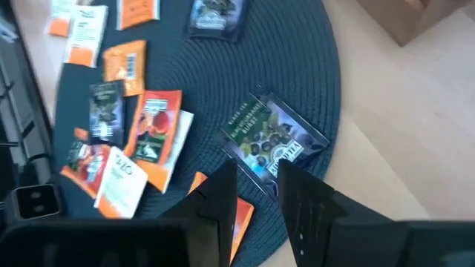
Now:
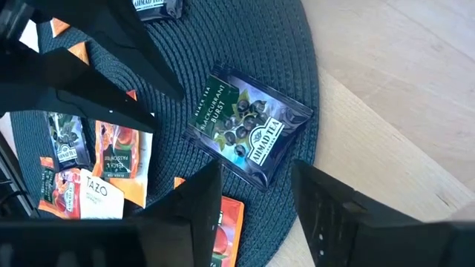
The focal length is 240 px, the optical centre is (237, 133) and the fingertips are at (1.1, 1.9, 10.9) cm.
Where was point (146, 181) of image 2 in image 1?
[172, 170]
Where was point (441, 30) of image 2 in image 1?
[445, 102]
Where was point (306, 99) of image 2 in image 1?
[326, 131]
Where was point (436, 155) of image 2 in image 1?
[420, 199]
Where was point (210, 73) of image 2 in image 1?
[250, 91]
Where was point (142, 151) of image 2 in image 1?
[174, 143]
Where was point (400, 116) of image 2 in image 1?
[398, 162]
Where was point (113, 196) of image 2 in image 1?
[137, 176]
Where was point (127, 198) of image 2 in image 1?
[150, 181]
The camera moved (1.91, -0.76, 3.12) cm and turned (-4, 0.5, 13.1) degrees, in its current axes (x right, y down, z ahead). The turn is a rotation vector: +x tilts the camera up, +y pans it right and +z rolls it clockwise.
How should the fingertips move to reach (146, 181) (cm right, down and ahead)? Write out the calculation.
Match in image 1: (172, 170)
Lens distortion: small
Without the rotation = (172, 170) rotated by (4, -0.5, -13.1) degrees = (179, 167)
Disparity in x = 179 - 146 = 33 px
Pixels from centre = 179 - 237 = -58 px
Depth = (focal length * move right - pixels from centre * move ahead) / disparity = (240 * 1.91 - (-58) * 3.12) / 33 = (458.4 - (-180.96)) / 33 = 639.36 / 33 = 19.4 cm
Right of the camera = (x - centre x) * depth / focal length = (146 - 237) * 19.4 / 240 = -7.4 cm
Down from the camera = (y - centre y) * depth / focal length = (181 - 133) * 19.4 / 240 = 3.9 cm
Offset = (right, down, depth) - fingertips = (-7.4, 3.9, 19.4) - (1.1, 1.9, 10.9) = (-8.5, 2.0, 8.5) cm
Between the fingers? no
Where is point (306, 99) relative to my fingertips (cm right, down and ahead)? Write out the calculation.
Match in image 1: (326, 131)
Lens distortion: small
Without the rotation = (326, 131) rotated by (4, -0.5, -13.1) degrees = (319, 94)
Disparity in x = 319 - 306 = 13 px
Pixels from centre = 319 - 237 = 82 px
Depth = (focal length * move right - pixels from centre * move ahead) / disparity = (240 * 1.91 - 82 * 3.12) / 13 = (458.4 - 255.84) / 13 = 202.56 / 13 = 15.6 cm
Right of the camera = (x - centre x) * depth / focal length = (306 - 237) * 15.6 / 240 = 4.5 cm
Down from the camera = (y - centre y) * depth / focal length = (99 - 133) * 15.6 / 240 = -2.2 cm
Offset = (right, down, depth) - fingertips = (4.5, -2.2, 15.6) - (1.1, 1.9, 10.9) = (3.4, -4.1, 4.7) cm
Between the fingers? no
